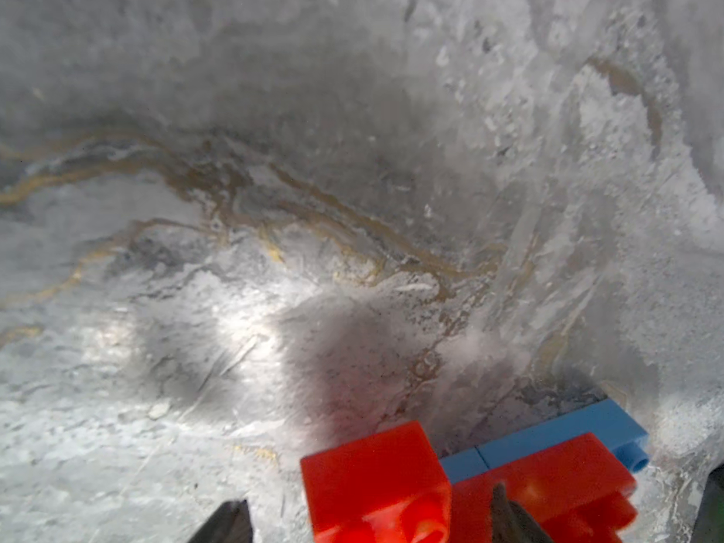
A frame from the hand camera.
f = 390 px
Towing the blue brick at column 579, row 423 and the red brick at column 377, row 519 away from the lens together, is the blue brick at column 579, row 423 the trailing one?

no

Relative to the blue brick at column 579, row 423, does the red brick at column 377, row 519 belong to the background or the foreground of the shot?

the foreground

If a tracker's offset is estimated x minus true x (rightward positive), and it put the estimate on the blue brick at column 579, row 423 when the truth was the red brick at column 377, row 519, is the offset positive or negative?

positive

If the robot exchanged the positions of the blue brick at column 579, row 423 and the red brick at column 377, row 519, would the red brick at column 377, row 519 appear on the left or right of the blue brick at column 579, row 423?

right

